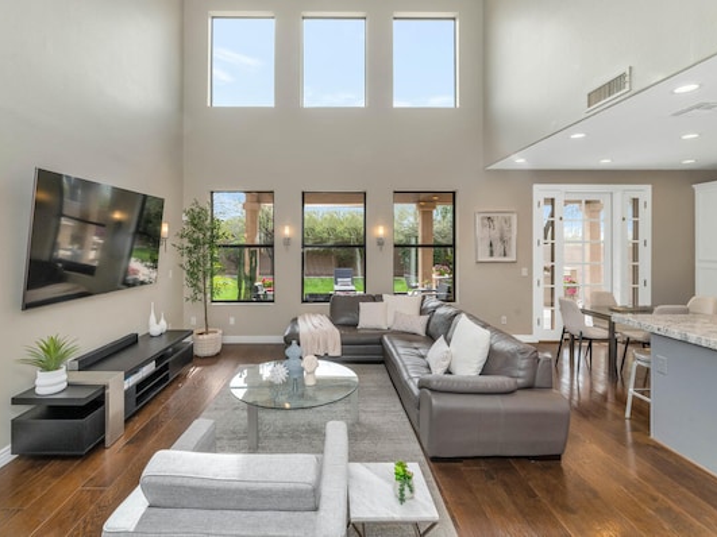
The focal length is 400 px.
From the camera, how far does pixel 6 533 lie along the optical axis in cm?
209

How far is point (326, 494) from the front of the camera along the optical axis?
1.43 meters

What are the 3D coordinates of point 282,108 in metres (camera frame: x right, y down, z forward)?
(-1.27, -2.65, 6.61)

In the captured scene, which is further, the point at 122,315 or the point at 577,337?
the point at 577,337

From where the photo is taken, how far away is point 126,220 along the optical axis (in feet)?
13.9

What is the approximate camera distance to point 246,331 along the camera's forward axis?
6.66m

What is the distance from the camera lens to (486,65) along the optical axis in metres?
6.72

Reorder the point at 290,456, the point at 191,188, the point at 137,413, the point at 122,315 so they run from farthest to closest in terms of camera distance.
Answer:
the point at 191,188
the point at 122,315
the point at 137,413
the point at 290,456

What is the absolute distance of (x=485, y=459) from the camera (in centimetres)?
308

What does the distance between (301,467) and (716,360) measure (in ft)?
9.84

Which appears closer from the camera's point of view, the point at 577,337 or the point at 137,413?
the point at 137,413

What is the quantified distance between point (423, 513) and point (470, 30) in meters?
7.31

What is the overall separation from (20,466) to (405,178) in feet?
19.6

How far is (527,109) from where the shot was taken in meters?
5.24

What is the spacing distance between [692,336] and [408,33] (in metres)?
6.12

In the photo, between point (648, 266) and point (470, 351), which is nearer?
point (470, 351)

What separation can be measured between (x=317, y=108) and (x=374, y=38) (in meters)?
1.50

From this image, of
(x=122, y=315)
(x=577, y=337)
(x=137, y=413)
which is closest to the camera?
(x=137, y=413)

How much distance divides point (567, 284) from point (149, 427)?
651cm

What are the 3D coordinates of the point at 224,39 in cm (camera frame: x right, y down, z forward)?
(-227, -386, 666)

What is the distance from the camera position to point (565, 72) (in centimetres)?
439

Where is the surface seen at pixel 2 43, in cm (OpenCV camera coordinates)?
(-258, -163, 275)

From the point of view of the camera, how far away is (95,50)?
153 inches
